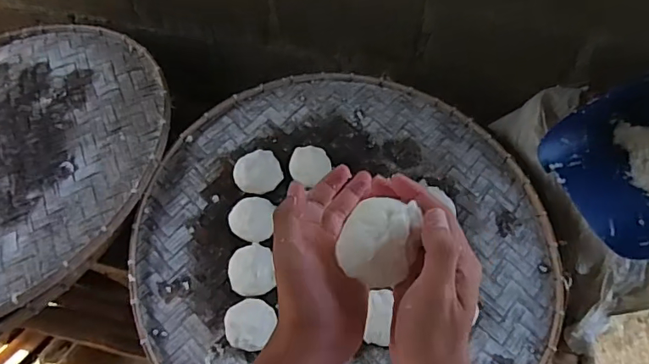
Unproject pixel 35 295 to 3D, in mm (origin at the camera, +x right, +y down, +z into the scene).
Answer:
(-445, 174, 751)

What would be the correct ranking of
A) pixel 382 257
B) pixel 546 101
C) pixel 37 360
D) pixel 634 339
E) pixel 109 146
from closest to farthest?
pixel 382 257
pixel 109 146
pixel 546 101
pixel 37 360
pixel 634 339

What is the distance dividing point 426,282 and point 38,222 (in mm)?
730

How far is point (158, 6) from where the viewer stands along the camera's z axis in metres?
1.076

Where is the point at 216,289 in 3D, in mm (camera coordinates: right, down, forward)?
(-176, 176, 798)

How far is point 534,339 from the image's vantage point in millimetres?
789

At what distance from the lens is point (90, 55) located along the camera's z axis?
3.446 ft

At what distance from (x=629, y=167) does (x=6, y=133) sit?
1.216 m

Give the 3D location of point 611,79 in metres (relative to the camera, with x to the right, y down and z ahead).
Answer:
(0.588, -0.211, 1.002)

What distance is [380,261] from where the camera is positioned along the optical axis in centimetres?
36.0

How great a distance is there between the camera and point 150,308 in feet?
2.516

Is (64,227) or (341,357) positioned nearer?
(341,357)

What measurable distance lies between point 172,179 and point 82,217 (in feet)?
0.518

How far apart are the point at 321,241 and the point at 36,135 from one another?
29.71 inches

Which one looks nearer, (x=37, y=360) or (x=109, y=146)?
(x=109, y=146)

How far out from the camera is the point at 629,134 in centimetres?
100.4

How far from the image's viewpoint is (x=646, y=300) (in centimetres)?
100.3

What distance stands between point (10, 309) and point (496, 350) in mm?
749

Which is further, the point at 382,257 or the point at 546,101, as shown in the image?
the point at 546,101

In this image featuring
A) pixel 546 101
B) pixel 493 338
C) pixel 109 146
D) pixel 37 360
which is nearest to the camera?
pixel 493 338

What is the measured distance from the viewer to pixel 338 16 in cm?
101.5

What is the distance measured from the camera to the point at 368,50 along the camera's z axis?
1.069 meters

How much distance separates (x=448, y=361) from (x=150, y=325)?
1.831 ft
